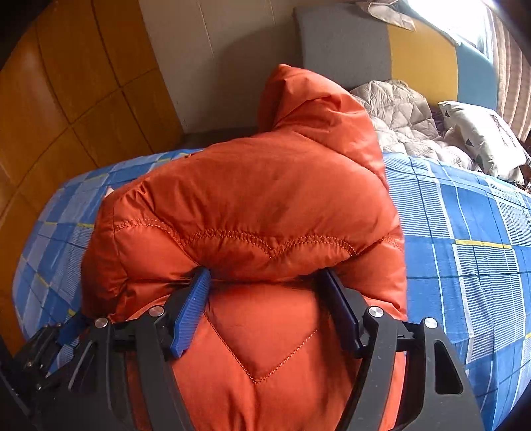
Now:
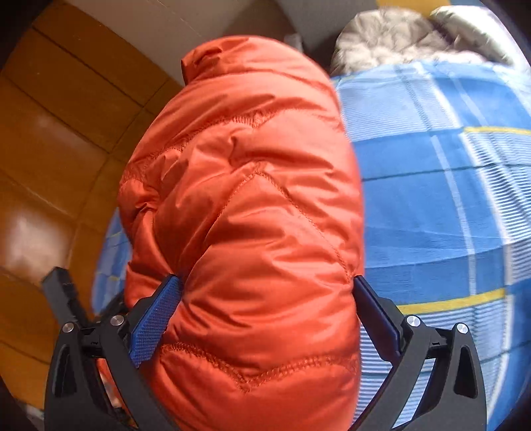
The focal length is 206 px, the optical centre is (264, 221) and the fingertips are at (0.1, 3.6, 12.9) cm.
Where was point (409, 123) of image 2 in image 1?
[416, 226]
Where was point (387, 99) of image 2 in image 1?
[401, 195]
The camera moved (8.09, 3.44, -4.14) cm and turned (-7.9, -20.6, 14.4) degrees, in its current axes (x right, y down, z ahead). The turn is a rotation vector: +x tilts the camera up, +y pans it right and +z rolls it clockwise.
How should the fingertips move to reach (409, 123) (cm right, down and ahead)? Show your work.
Same point in image 1: (416, 226)
Lens distortion: too large to triangulate
Depth ≈ 15.6 cm
Right of the camera ≈ 15.1 cm
Down from the camera ≈ -10.1 cm
From the fingertips = (right, down, depth) − fingertips = (15.1, -10.1, 15.6) − (0.1, 3.6, 12.9) = (15.0, -13.7, 2.7) cm
Between the fingers? no
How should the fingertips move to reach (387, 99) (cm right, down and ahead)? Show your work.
Same point in image 1: (401, 195)
Lens distortion: noticeable, but triangulation still works here
Corrected for the turn = (401, 195) rotated by (7.9, 20.6, -14.4) degrees = (539, 85)
Parallax in x = 539 − 387 = 152 px
Pixels from centre = 539 − 264 = 275 px
Depth = (focal length × move right − pixels from centre × move ahead) ÷ parallax = (206 × 8.09 − 275 × (-4.14)) ÷ 152 = (1666.54 − (-1138.5)) ÷ 152 = 2805.04 ÷ 152 = 18.5 cm
Right of the camera ≈ 14.9 cm
Down from the camera ≈ -14.8 cm
From the fingertips = (right, down, depth) − fingertips = (14.9, -14.8, 18.5) − (0.1, 3.6, 12.9) = (14.8, -18.4, 5.6) cm
Between the fingers? no
